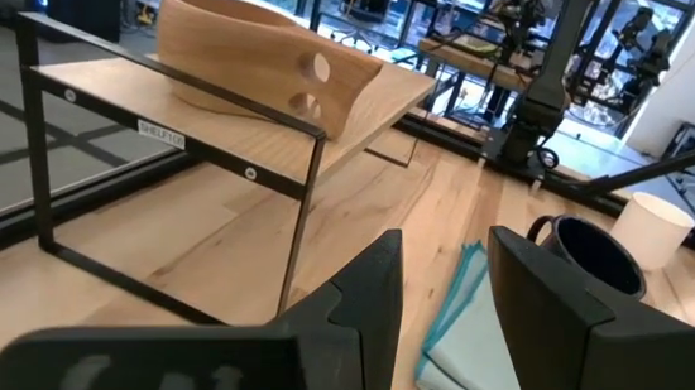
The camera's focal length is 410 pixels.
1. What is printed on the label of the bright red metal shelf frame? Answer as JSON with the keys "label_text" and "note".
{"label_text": "SHELF6109", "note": "The shelf frame is black, not bright red, and the last characters of the label are a little blurry."}
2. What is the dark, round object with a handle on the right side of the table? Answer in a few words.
A dark mug.
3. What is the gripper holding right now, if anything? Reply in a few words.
Nothing; its jaws are open.
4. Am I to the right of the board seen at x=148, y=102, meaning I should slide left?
Yes
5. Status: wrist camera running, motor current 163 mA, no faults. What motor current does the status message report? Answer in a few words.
163 mA
